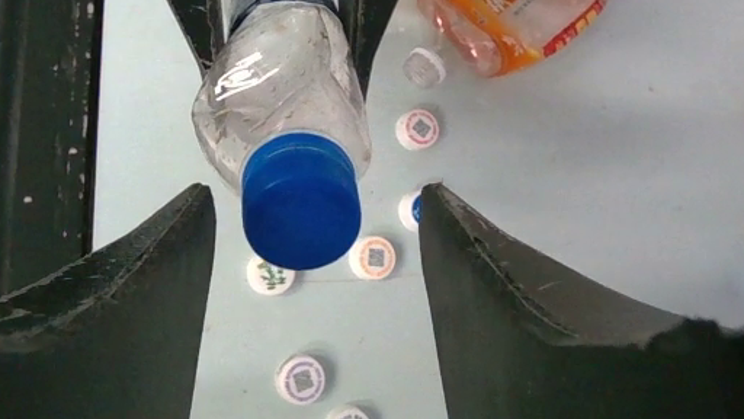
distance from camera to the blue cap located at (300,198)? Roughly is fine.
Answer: About 15 centimeters
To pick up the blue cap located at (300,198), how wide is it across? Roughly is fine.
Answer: About 3 centimeters
